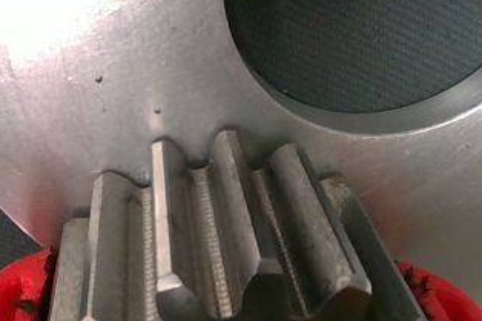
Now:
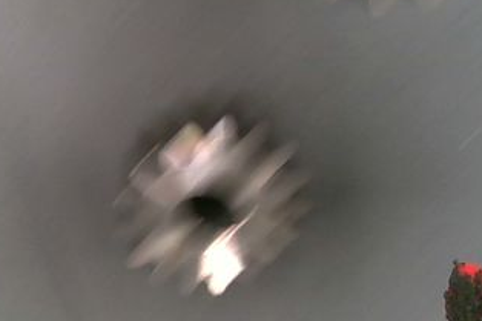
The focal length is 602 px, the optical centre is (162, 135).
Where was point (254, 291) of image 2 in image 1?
out of view
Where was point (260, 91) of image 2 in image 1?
out of view
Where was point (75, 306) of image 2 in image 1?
out of view
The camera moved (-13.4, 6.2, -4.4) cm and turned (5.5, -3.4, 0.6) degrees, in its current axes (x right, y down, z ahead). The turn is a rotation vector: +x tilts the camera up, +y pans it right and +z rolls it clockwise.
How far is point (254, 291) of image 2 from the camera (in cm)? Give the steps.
In image 1: out of view, so can't triangulate
Depth ~ 18.4 cm
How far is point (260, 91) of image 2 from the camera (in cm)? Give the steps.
In image 1: out of view, so can't triangulate
Depth ~ 15.8 cm
